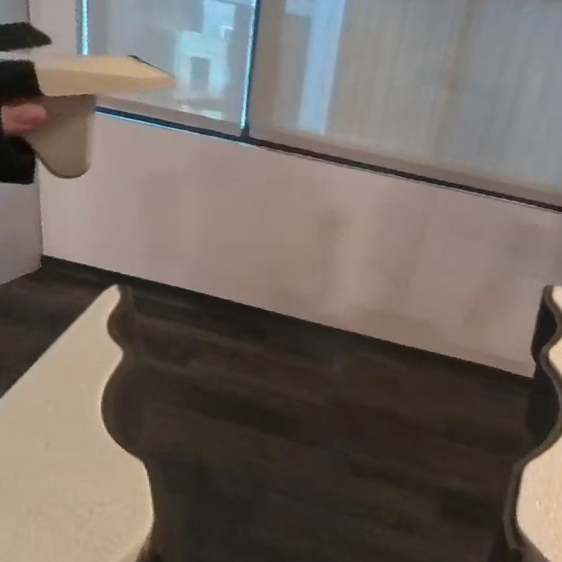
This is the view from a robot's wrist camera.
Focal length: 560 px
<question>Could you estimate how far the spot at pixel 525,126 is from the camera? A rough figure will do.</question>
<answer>2.1 meters or so.</answer>
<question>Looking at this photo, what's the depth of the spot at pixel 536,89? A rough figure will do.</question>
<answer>Depth: 2.0 meters.</answer>
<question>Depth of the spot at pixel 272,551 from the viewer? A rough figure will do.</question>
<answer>I'd say 1.4 meters.</answer>
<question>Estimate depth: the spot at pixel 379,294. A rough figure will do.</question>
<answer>It's 2.4 meters away.</answer>
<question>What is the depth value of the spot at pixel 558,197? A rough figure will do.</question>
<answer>Depth: 2.1 meters.</answer>
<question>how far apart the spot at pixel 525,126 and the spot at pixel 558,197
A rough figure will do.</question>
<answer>0.3 meters</answer>
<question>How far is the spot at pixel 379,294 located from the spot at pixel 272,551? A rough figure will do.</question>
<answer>I get 1.3 meters.</answer>
